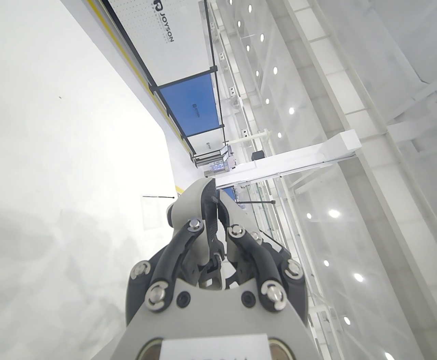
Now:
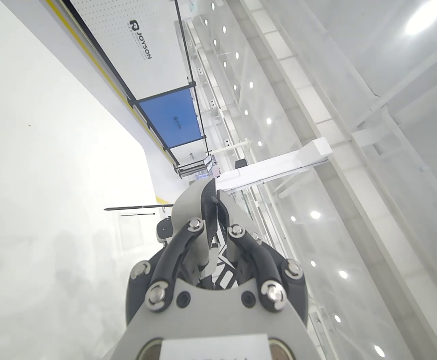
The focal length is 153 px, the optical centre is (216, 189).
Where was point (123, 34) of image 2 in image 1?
[146, 15]
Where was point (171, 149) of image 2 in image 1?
[189, 138]
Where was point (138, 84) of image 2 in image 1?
[159, 69]
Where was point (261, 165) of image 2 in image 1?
[280, 158]
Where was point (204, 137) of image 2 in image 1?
[222, 126]
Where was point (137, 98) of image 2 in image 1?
[158, 84]
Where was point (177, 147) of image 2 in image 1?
[195, 136]
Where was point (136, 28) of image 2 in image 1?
[160, 8]
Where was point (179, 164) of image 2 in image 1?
[196, 153]
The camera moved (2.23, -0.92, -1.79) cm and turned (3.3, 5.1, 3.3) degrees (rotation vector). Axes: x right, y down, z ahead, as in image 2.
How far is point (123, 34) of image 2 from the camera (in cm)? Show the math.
Same point in image 1: (146, 15)
Lens distortion: small
With the camera's turn undone = (146, 15) rotated by (-3.3, -5.1, -3.3) degrees = (124, 31)
Disparity in y = 31 − 34 = -3 px, too small to triangulate
Depth by eye ≈ 152.1 cm
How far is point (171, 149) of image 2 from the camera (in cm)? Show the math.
Same point in image 1: (189, 138)
Lens distortion: small
With the camera's turn undone = (189, 138) rotated by (-3.3, -5.1, -3.3) degrees = (173, 149)
Disparity in x = 173 − 171 = 2 px, too small to triangulate
Depth by eye ≈ 340.9 cm
